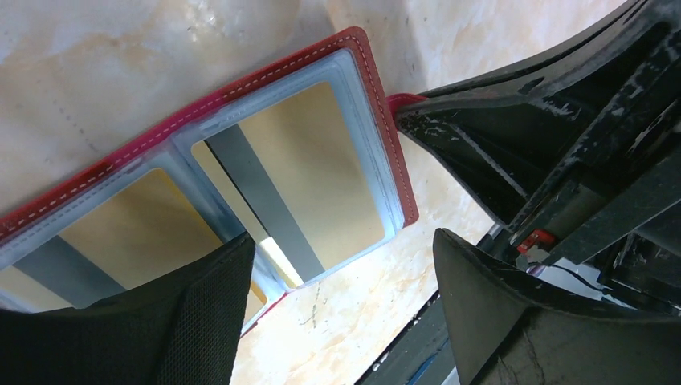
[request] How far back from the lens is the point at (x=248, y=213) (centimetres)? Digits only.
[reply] 13.6
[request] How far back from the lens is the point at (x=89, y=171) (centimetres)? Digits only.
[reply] 11.0
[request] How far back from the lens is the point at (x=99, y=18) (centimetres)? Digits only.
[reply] 10.1
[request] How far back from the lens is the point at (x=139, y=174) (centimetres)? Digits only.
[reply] 11.1
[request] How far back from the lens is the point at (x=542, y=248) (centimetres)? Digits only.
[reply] 13.6
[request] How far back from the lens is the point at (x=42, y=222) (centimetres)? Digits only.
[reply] 10.2
